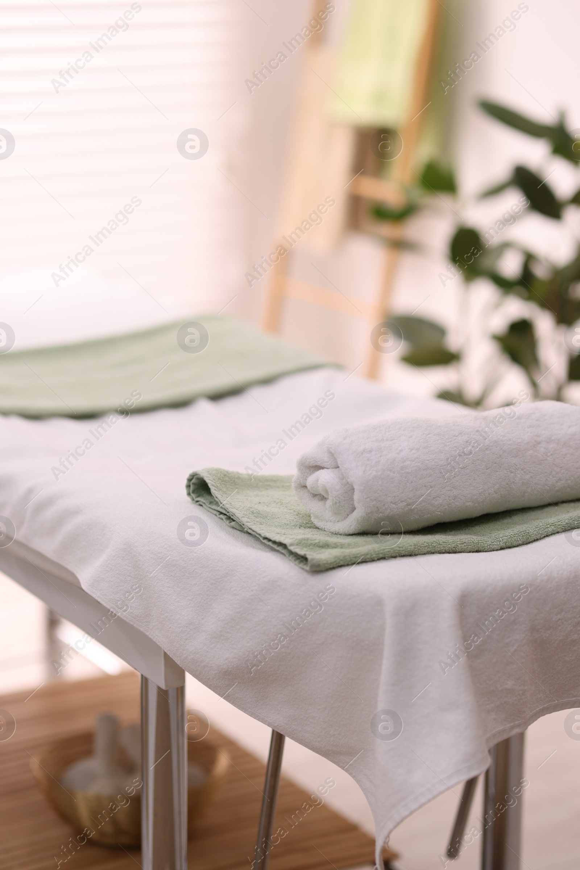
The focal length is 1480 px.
how big is the wicker basket near [109, 807] lengthwise
1: 23 cm 2: 15 cm
Answer:
1
Identify the one closer to the camera: the green leaf near [517, 120] or the wicker basket near [109, 807].
1: the wicker basket 2: the green leaf
Answer:
1
So how far away from us is the metal table leg near [462, 818] in this picture?
1: 135 cm 2: 191 cm
Answer:
2
how far is the green leaf near [517, 120] from the wicker basket near [109, 807] in real life
1: 128 cm 2: 203 cm
Answer:
1
